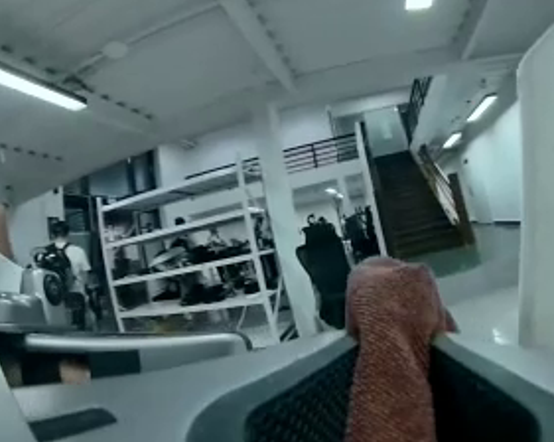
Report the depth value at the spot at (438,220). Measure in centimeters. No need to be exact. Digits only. 466
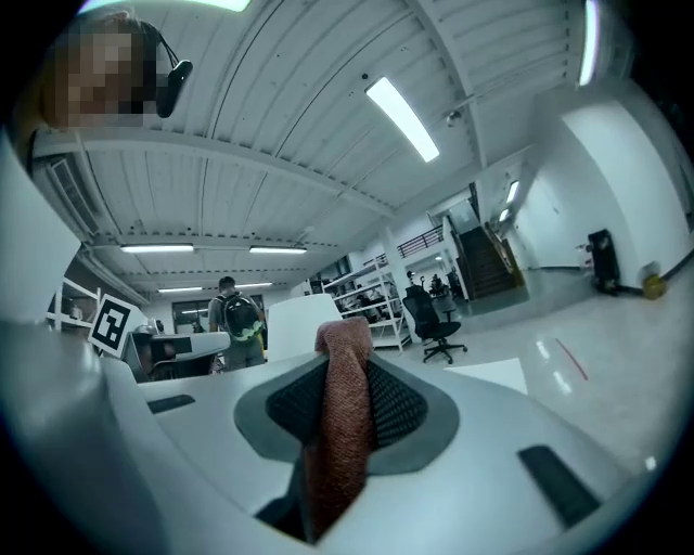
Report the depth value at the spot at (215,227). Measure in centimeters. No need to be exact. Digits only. 233
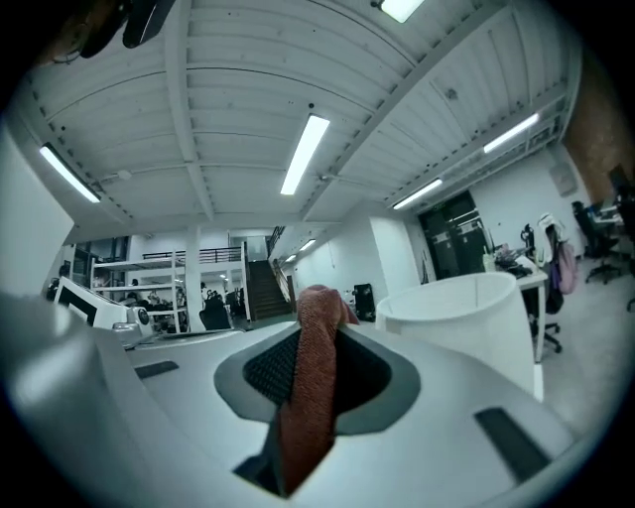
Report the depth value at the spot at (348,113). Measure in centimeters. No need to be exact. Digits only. 134
